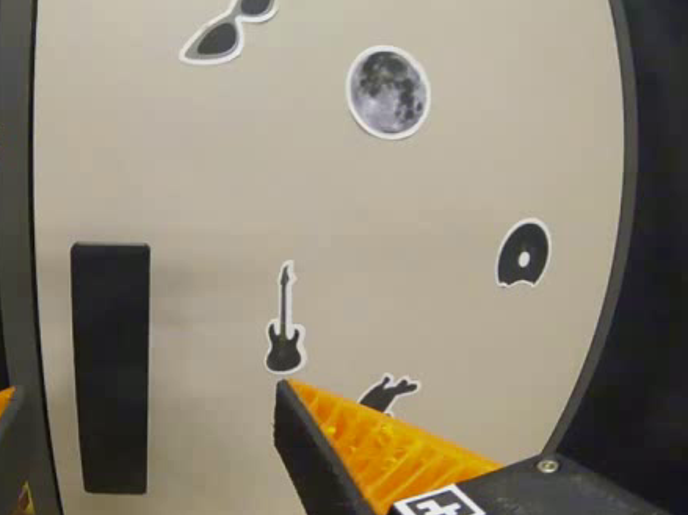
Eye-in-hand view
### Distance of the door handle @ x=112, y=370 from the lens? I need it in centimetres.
I'd say 20.3 cm.

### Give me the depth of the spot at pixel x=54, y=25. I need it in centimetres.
The depth is 15.5 cm.

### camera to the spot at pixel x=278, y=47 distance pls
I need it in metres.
I'd estimate 0.195 m.

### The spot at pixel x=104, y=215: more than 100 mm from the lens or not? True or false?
True

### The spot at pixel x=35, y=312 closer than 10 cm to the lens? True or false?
False

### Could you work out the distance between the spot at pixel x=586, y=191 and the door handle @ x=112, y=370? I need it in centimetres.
About 28.5 cm apart.

